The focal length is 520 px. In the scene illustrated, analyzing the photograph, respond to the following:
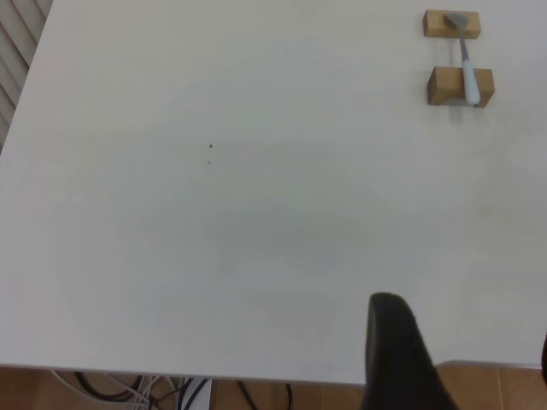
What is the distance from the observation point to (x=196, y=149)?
0.556 m

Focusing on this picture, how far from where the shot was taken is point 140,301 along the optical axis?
1.585ft

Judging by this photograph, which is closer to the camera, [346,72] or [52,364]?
[52,364]

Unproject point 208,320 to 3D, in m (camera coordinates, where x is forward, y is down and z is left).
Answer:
(0.475, 0.099, 0.064)

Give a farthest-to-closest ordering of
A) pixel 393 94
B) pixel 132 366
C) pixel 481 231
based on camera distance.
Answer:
pixel 393 94, pixel 481 231, pixel 132 366

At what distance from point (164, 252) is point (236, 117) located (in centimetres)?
17.1

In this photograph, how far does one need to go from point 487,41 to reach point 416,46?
8.4cm

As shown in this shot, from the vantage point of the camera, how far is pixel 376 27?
63.3 cm

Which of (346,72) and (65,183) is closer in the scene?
(65,183)

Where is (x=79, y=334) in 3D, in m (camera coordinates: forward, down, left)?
(0.469, 0.110, 0.178)

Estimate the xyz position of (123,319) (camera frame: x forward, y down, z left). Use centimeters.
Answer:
(47.5, 9.8, 14.0)

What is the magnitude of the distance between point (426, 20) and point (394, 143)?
0.575 feet

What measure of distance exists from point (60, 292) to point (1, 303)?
5.2 centimetres

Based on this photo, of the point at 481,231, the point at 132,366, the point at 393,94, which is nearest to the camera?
the point at 132,366

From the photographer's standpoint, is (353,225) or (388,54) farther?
(388,54)

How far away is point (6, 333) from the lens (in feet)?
1.541

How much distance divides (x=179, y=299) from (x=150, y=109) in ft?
0.725

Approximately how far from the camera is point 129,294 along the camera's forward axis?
486 millimetres

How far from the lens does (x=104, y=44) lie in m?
0.620

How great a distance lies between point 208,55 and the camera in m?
0.613

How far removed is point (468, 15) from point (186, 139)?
361 mm

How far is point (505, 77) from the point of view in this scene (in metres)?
0.599

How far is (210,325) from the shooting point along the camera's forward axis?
1.551 ft
